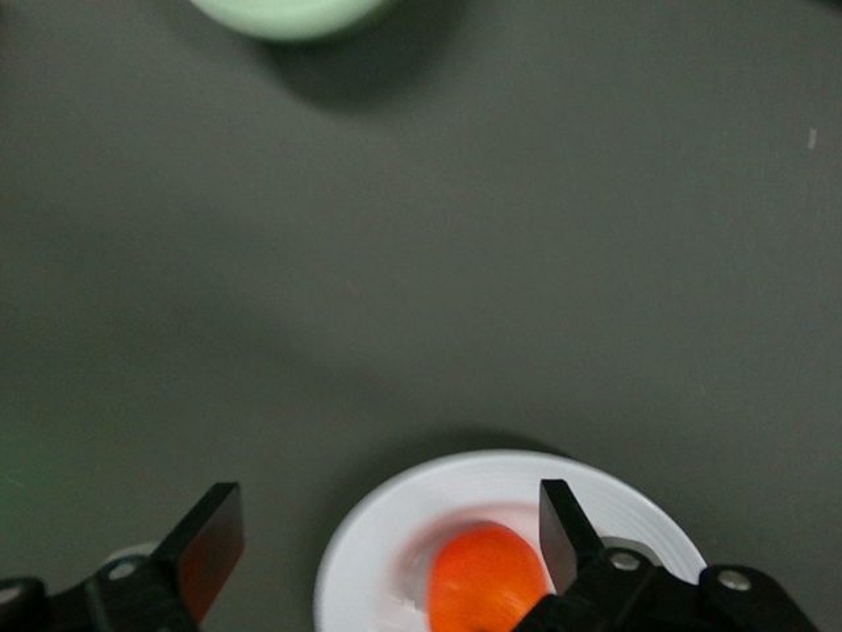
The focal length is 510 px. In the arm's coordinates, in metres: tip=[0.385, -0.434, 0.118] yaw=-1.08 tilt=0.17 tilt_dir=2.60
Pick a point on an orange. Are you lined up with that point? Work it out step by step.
Orange: at (487, 573)
Going straight down, the gripper lands at: (439, 391)
Gap right in the picture ≈ 0.028 m
Gap up in the picture ≈ -0.079 m
Picture right, in the arm's axes = (cos(yaw), sin(yaw)) = (cos(-1.08), sin(-1.08)) = (0.471, -0.882)
Picture up, in the arm's axes = (-sin(yaw), cos(yaw)) = (0.882, 0.471)
Move = gap right × picture right + gap up × picture up = 0.028 × (0.471, -0.882) + (-0.079) × (0.882, 0.471) = (-0.056, -0.062) m
Goal = tip + move = (0.385, -0.434) + (-0.056, -0.062) = (0.329, -0.496) m
Distance to move = √((-0.056)² + (-0.062)²) = 0.084 m
Lined up (within 0.02 m)? 0.084 ≥ 0.02, so no
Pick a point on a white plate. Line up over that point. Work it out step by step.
White plate: at (375, 562)
Going straight down, the gripper lands at: (439, 391)
Gap right in the picture ≈ -0.034 m
Gap up in the picture ≈ -0.091 m
Picture right, in the arm's axes = (cos(yaw), sin(yaw)) = (cos(-1.08), sin(-1.08)) = (0.471, -0.882)
Picture up, in the arm's axes = (-sin(yaw), cos(yaw)) = (0.882, 0.471)
Move = gap right × picture right + gap up × picture up = -0.034 × (0.471, -0.882) + (-0.091) × (0.882, 0.471) = (-0.096, -0.013) m
Goal = tip + move = (0.385, -0.434) + (-0.096, -0.013) = (0.289, -0.447) m
Distance to move = √((-0.096)² + (-0.013)²) = 0.097 m
Lined up to begin with (within 0.02 m)? 0.097 ≥ 0.02, so no
